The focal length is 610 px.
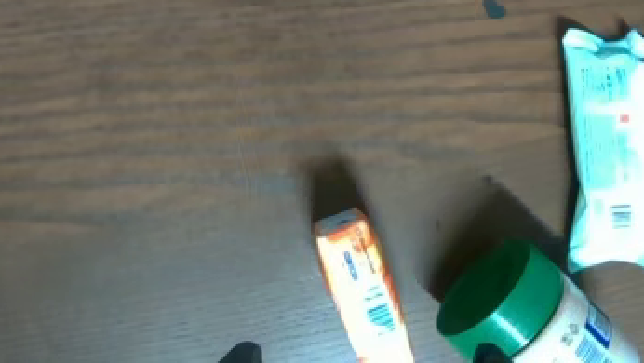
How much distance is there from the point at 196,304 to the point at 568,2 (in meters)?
0.27

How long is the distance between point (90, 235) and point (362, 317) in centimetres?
14.7

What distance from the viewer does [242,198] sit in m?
0.33

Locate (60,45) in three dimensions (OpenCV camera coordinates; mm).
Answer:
(-132, -69, 312)

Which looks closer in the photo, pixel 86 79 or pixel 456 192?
pixel 86 79

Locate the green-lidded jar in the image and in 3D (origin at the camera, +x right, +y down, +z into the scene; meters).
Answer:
[533,330], at (0.097, 0.069, 0.275)

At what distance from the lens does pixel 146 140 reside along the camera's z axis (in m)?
0.32

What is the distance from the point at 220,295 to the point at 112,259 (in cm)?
5.8

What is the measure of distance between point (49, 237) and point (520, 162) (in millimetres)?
255

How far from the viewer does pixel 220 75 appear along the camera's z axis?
32.0 cm

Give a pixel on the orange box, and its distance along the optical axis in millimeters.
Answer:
(365,300), 281 millimeters

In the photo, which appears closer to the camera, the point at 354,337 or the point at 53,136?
the point at 354,337

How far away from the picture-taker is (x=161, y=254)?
1.060ft

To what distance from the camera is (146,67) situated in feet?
1.04

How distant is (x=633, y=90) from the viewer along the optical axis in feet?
1.04

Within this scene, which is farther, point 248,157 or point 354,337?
point 248,157

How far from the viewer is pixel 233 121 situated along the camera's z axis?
32.2 cm

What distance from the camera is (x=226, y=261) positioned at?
0.33 metres

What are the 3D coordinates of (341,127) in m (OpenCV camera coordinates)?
(0.011, -0.029, 0.327)
